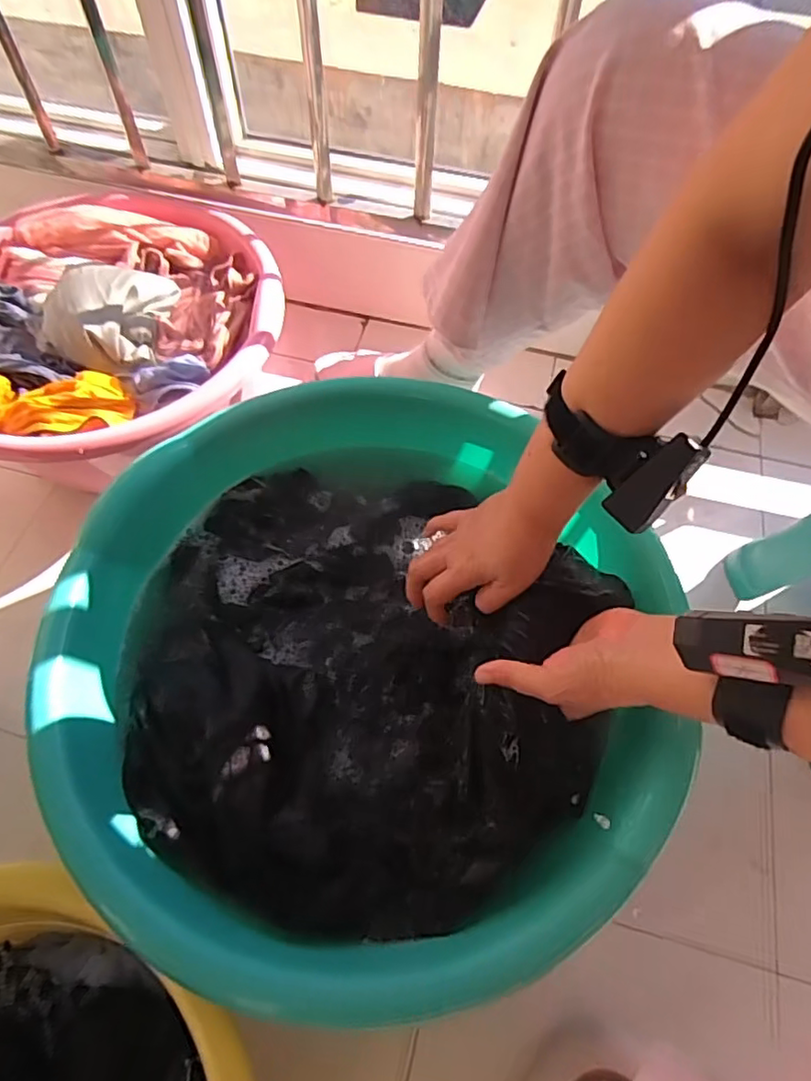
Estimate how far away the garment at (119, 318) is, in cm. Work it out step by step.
Endpoints: (46, 296), (166, 320)
True size ≈ 14.0 cm
Size in pixels = sqrt((166 - 46)^2 + (320 - 296)^2) = 122 px
Focal length ≈ 590 px
Distance = focal length * true size / size in pixels = 590 * 14.0 / 122 = 67.7 cm
